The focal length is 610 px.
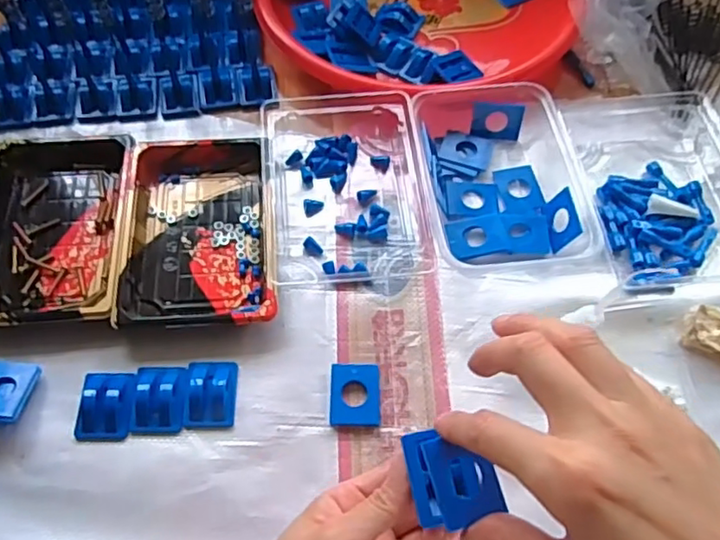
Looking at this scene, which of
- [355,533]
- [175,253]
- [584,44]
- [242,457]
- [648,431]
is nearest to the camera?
[648,431]

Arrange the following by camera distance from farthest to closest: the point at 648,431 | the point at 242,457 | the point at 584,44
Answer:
the point at 584,44 → the point at 242,457 → the point at 648,431

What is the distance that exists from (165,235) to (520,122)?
0.995 feet

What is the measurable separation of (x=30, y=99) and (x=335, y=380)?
1.206ft

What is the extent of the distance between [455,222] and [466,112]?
10.3 cm

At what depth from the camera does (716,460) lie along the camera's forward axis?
23.6 cm

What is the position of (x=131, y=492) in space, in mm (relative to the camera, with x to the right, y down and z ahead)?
(-142, 139, 374)

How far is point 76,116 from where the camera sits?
1.715 feet

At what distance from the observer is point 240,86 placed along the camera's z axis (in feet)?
1.759

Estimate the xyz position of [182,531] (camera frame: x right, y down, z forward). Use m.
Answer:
(-0.108, 0.158, 0.365)

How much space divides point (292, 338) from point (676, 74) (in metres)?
0.406

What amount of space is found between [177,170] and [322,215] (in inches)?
4.94

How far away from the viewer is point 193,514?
0.370 meters

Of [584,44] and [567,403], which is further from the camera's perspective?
[584,44]

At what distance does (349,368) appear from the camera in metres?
0.412

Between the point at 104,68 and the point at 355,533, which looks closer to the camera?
the point at 355,533

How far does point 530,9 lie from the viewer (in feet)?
2.011

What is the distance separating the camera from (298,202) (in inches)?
19.21

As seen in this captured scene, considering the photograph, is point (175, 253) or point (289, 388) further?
point (175, 253)

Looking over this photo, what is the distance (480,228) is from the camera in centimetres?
47.3

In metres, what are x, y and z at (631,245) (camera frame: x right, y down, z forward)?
(0.203, -0.018, 0.471)

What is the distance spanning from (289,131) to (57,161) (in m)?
0.194

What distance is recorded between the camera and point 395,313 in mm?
440
